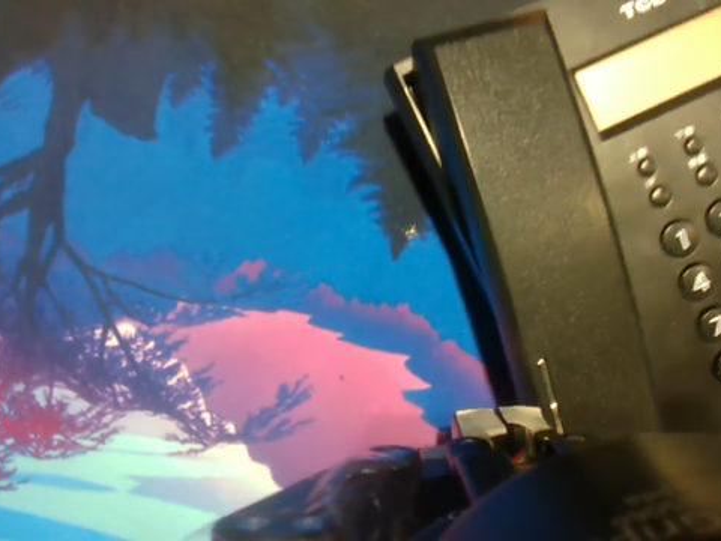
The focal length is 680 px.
> Along the viewing direction, how far away is the surface at x=84, y=514? Roughly is fine.
29 cm
> Give the 3D distance separating the surface at x=6, y=510 and the surface at x=460, y=62. Roughly is fine.
26 cm
> Which sits further from the lens, the surface at x=235, y=257 or the surface at x=460, y=62?
The surface at x=235, y=257
> Of the two, the surface at x=448, y=59 and the surface at x=6, y=510, which is closest to the camera?
The surface at x=448, y=59
> Which one is closer up, the surface at x=314, y=200 or the surface at x=693, y=227?
The surface at x=693, y=227
> I need the actual distance from the surface at x=693, y=227 to the surface at x=448, y=59, not the on-screen one. Roughly is fine.
11 cm
